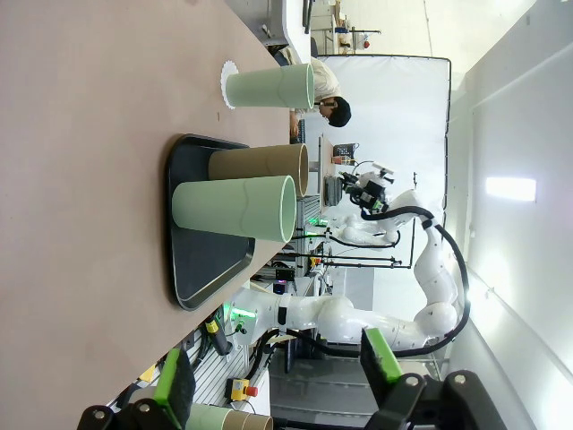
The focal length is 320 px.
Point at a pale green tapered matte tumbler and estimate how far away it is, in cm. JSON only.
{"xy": [255, 208], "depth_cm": 37.0}
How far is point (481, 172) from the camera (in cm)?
330.1
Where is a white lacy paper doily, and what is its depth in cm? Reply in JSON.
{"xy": [229, 69], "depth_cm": 57.1}
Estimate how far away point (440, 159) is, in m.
3.136
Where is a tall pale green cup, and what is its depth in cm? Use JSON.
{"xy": [281, 87], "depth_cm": 53.5}
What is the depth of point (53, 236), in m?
0.231
